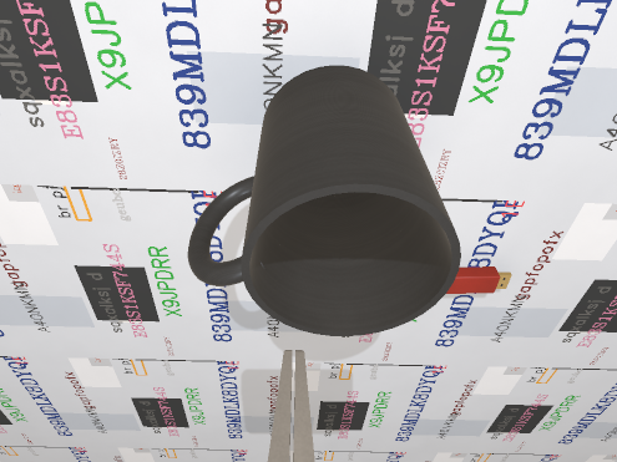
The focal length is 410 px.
Query: Which is the more distant of the mug located at 339,237 and the spot at pixel 111,458?
Result: The spot at pixel 111,458.
Query: Which is the more distant of the plug located at 479,280 and the spot at pixel 405,239?
Result: The plug located at 479,280.
Query: Which is the more distant of the spot at pixel 454,451 and the spot at pixel 75,345?
Result: The spot at pixel 454,451.
Query: Which is the more distant of the spot at pixel 67,54 and the spot at pixel 468,310?
Result: The spot at pixel 468,310.
